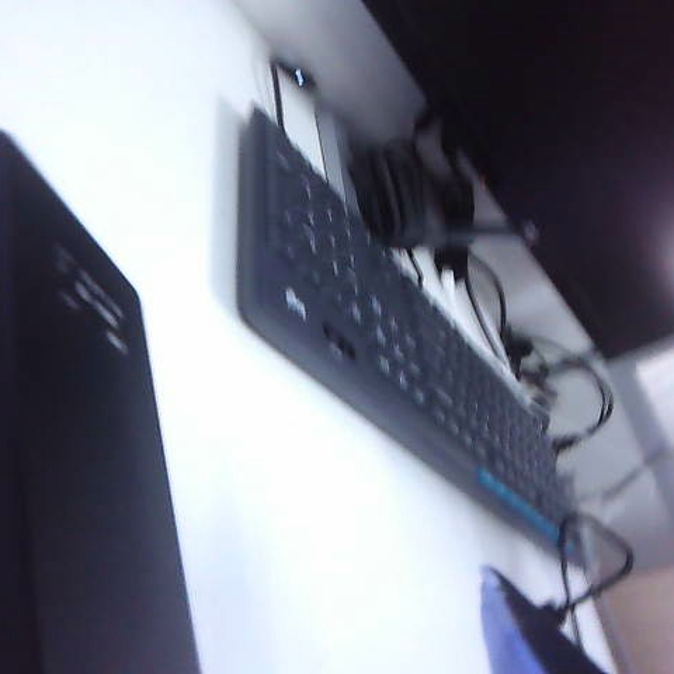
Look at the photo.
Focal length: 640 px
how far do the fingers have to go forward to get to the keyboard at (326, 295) 18.3 cm
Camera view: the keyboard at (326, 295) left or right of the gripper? right
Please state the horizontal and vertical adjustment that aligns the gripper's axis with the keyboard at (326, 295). 1.9 cm right, then 3.7 cm down
